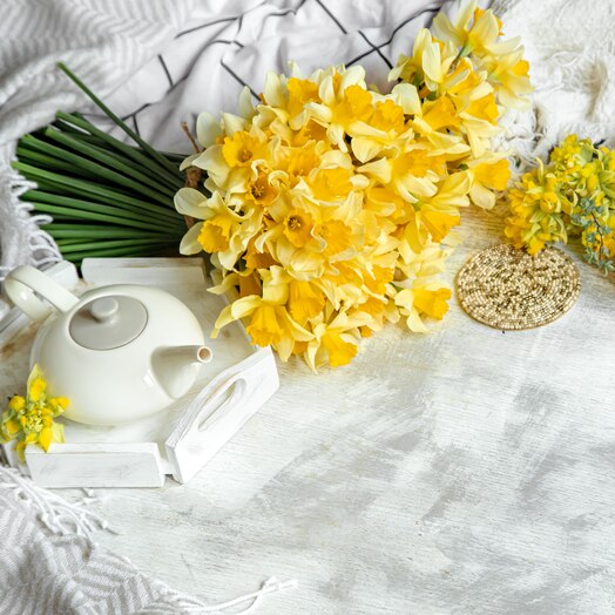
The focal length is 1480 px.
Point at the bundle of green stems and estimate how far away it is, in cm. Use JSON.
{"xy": [102, 187], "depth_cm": 137.8}
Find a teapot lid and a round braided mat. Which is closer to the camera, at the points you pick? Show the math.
Teapot lid: at (108, 322), depth ≈ 122.5 cm
Round braided mat: at (518, 286), depth ≈ 137.8 cm
Depths: 122.5 < 137.8
Closer: teapot lid
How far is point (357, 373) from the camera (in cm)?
132.9
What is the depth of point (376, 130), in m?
1.226
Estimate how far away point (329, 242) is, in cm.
121.2
